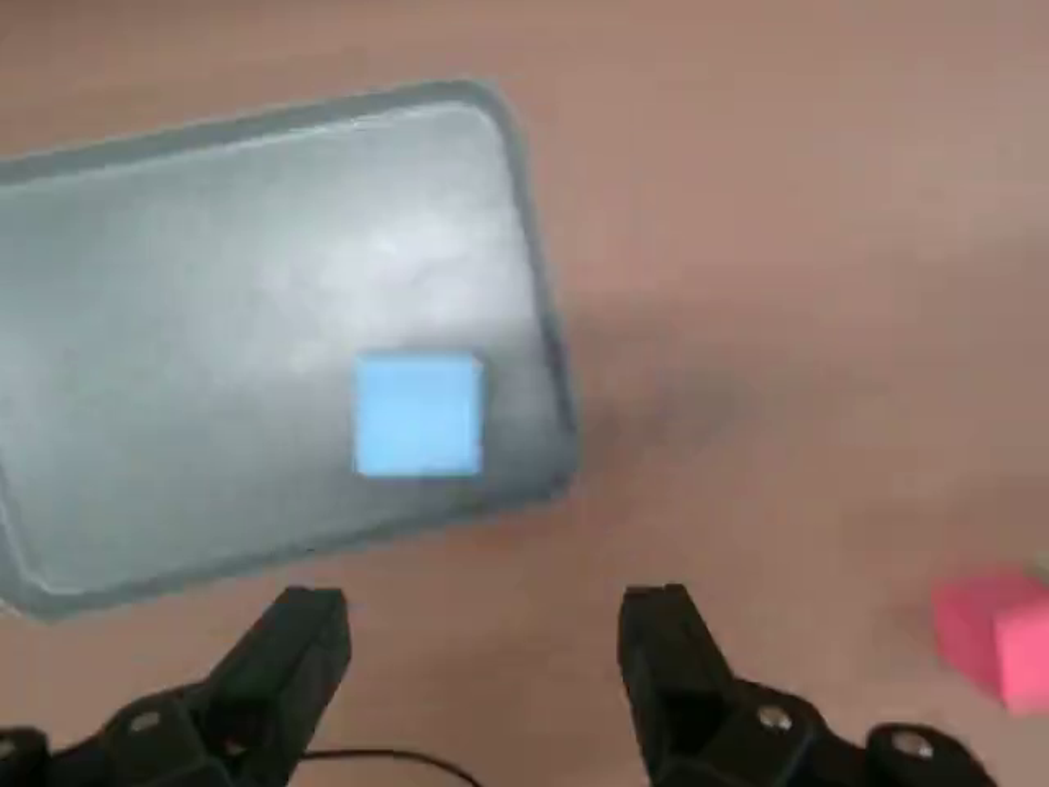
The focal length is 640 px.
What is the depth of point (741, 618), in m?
0.423
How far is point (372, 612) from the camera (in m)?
0.394
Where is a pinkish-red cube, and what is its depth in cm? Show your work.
Location: (990, 632)
Edge pixels: (989, 573), (989, 694)
Size in pixels = 694 - 573 = 121 px
Physical size ≈ 7.9 cm
Depth = focal length * physical size / size in pixels = 640 * 7.9 / 121 = 41.8 cm
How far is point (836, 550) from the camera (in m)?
0.424
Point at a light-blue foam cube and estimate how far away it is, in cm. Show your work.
Location: (420, 417)
Edge pixels: (354, 414), (484, 414)
Size in pixels = 484 - 354 = 130 px
Physical size ≈ 6.4 cm
Depth = focal length * physical size / size in pixels = 640 * 6.4 / 130 = 31.5 cm
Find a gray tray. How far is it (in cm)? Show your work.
Location: (213, 246)
Edge pixels: (218, 124), (297, 556)
Size in pixels = sqrt((297 - 218)^2 + (556 - 124)^2) = 439 px
Physical size ≈ 25.1 cm
Depth = focal length * physical size / size in pixels = 640 * 25.1 / 439 = 36.6 cm
